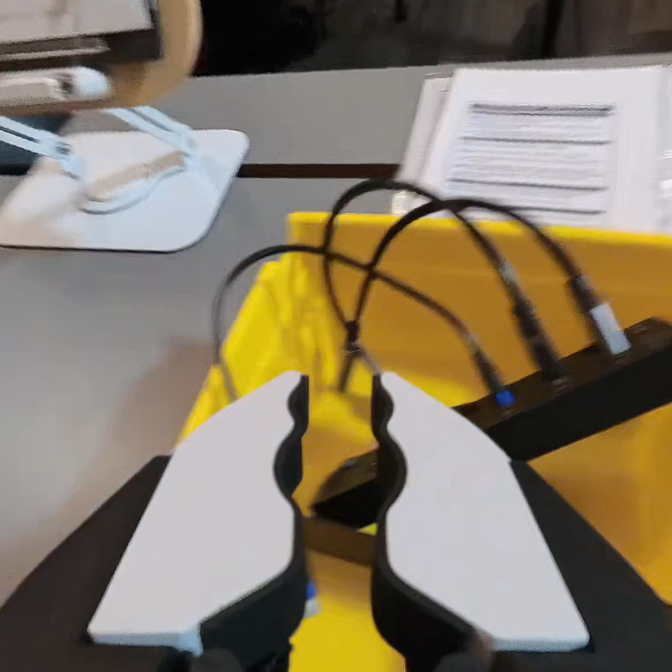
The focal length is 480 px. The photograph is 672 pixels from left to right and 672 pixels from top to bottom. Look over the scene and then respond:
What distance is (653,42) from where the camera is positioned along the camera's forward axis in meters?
1.825

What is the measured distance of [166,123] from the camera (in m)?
0.435

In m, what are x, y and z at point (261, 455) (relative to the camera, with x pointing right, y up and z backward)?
(-0.015, -0.025, -0.094)

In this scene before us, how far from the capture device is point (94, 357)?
36.4 cm

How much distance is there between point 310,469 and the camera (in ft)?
0.910

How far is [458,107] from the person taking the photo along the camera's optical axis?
480 millimetres

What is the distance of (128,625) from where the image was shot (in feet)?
0.196

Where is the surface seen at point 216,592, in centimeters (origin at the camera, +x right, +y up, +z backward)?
(-1.7, -3.8, -6.5)

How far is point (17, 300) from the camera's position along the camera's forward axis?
419mm

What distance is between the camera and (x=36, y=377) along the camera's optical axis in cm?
36.2

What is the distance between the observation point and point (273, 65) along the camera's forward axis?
2.136 metres

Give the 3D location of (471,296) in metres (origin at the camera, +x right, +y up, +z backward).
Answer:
(0.072, 0.017, -0.261)
